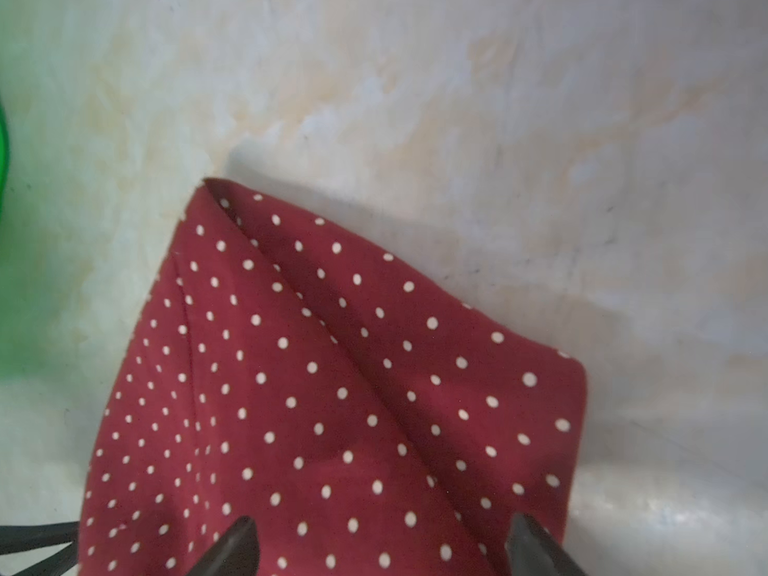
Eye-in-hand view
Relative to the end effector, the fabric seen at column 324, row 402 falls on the left.
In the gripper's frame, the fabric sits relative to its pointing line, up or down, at 0.006 meters up.
